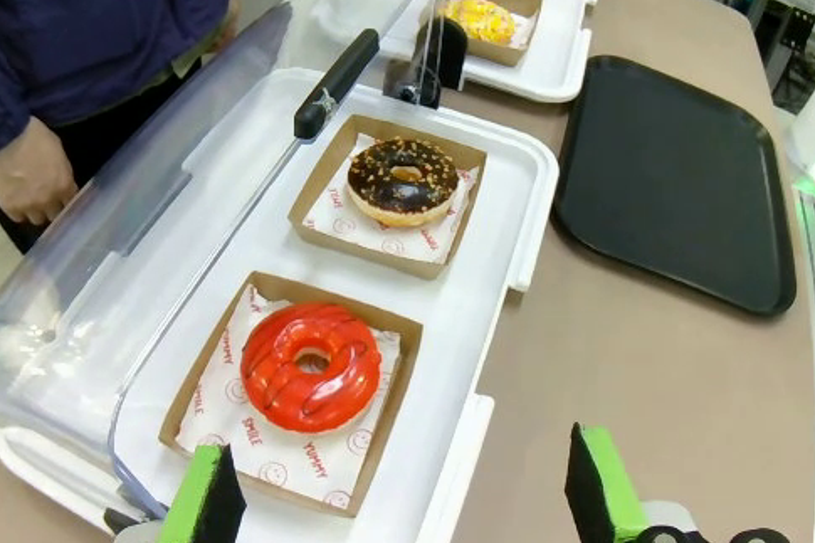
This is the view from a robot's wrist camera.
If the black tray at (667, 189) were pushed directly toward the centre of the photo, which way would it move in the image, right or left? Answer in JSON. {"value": "left"}
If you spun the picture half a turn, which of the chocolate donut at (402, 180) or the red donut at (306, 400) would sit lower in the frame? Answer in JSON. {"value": "the chocolate donut"}
